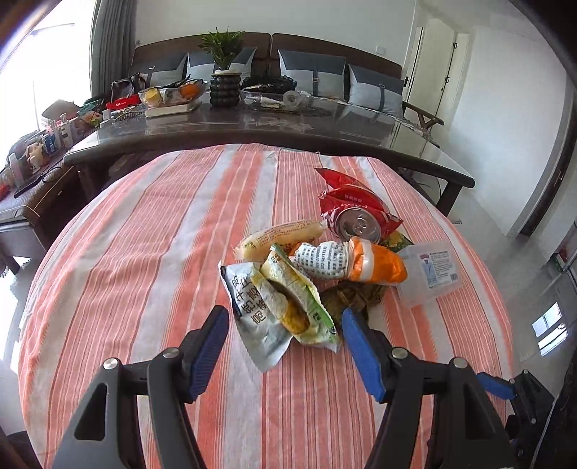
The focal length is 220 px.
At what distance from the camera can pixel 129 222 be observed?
8.91 inches

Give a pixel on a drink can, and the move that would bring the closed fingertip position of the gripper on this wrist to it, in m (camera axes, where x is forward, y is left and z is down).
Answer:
(356,225), offset (0.094, -0.077, -0.060)

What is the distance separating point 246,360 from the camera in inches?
5.79

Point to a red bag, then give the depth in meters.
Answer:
(346,200), 0.237 meters

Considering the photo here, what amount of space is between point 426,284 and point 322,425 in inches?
5.98

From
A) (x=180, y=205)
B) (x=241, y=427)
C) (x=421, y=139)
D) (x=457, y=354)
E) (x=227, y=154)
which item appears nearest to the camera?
(x=241, y=427)

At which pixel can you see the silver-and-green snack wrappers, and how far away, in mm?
[277,307], 145 mm

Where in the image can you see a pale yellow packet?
[279, 239]

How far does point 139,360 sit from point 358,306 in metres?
0.18

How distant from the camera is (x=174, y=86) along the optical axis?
0.47 m

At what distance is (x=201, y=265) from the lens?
0.658 feet

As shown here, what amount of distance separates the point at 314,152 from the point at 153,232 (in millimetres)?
336

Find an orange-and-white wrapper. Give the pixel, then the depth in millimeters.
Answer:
[353,265], 147 millimeters

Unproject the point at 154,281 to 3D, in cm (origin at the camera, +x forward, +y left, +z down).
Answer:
(17.9, 12.1, 3.1)

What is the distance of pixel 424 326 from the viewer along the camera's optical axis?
181 millimetres

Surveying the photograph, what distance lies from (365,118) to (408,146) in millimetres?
300

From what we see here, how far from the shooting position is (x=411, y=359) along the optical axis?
6.6cm

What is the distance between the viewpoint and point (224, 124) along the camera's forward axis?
44.6 cm

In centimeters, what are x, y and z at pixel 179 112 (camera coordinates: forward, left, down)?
(51.9, 31.7, -41.2)

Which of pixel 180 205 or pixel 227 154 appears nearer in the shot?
pixel 180 205

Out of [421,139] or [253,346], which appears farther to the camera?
[421,139]

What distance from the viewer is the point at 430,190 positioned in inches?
31.67

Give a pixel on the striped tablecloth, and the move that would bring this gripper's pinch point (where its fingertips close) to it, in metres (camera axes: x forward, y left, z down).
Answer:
[144,252], offset (0.068, 0.147, -0.031)
